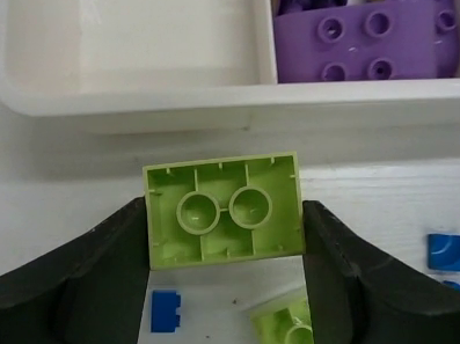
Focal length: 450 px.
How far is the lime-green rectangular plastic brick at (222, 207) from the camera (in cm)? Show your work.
True size: about 3.2 cm
Endpoints: (218, 159), (228, 261)
Size in pixels = sqrt((228 - 218)^2 + (261 - 159)^2) = 102 px
Distance = focal length * true size / size in pixels = 450 * 3.2 / 102 = 14.1 cm
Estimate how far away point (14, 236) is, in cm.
18.5
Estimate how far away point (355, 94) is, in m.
0.14
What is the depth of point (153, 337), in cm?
18.4
